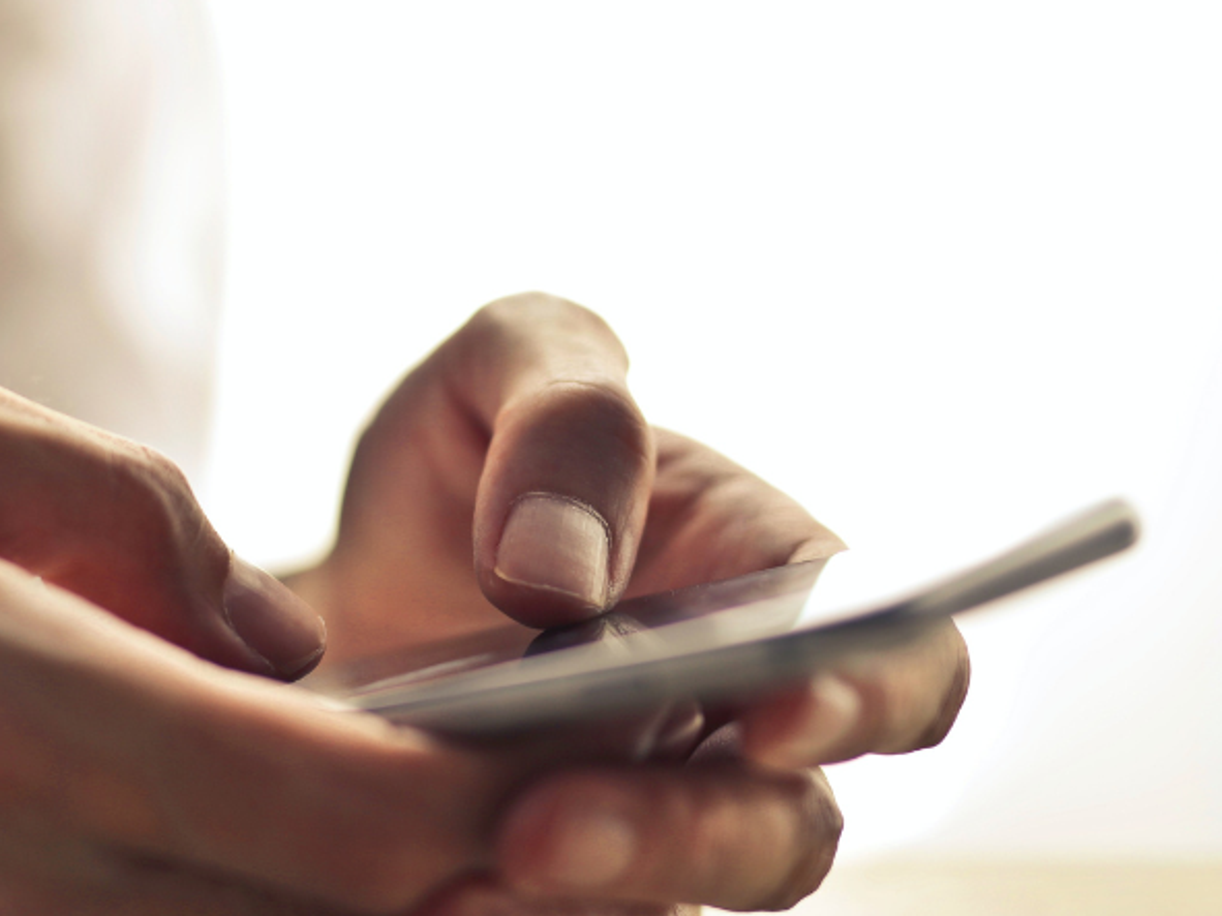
The depth of the smartphone at x=695, y=642 is 217 millimetres.
Looking at the surface at x=15, y=534 and the surface at x=203, y=759, the one further back is the surface at x=15, y=534.
From the lens, the surface at x=81, y=896 is about 247 millimetres away.
The photo places the surface at x=511, y=865 at a depth of 240 millimetres.
The vector from the smartphone at x=695, y=642 to the surface at x=15, y=534 has a length of 122 millimetres.
Measured in 3D, the distance from the surface at x=203, y=759 to the surface at x=81, y=896 is 35 millimetres.
